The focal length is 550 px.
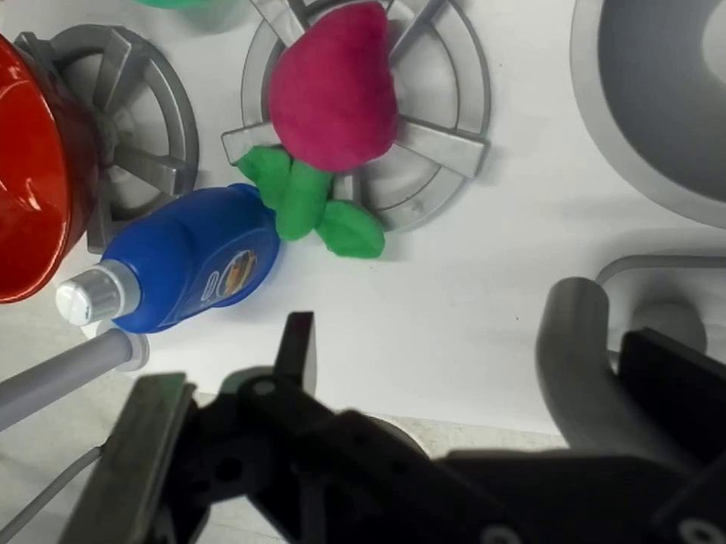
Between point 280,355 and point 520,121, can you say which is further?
point 520,121

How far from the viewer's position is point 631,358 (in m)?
0.152

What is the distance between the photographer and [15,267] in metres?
0.334

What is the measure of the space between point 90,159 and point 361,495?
28.8 centimetres

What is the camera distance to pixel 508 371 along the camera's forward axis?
32.3 centimetres

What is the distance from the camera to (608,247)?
28.4cm

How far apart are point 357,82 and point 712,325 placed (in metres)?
0.202

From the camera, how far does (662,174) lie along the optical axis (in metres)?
0.249

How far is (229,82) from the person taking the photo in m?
0.326

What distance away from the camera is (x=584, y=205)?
28.3 cm

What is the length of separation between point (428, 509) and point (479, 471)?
0.061ft

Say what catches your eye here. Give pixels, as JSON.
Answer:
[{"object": "nozzle", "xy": [571, 332]}]

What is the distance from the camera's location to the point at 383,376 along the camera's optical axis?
0.354 m

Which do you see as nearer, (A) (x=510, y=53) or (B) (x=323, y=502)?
(B) (x=323, y=502)

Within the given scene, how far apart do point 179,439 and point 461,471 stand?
1.96 inches

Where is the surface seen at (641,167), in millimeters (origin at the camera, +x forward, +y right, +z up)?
(252, 127, 48)

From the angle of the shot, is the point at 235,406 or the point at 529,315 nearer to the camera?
the point at 235,406

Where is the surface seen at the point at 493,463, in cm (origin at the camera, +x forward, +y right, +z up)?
(9.3, 2.2, -3.2)
